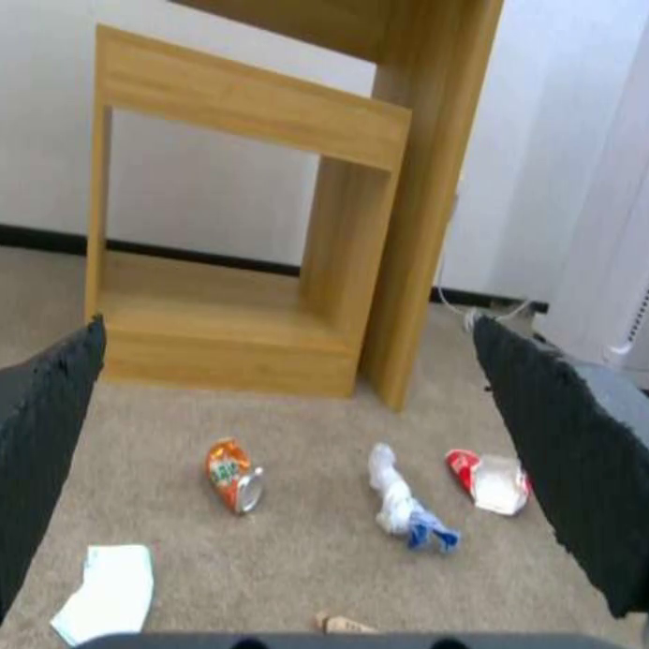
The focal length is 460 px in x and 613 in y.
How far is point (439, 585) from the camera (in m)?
0.659
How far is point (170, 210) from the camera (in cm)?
139.3
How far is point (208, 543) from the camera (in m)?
0.635
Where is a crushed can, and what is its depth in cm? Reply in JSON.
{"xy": [235, 475], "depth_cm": 72.3}
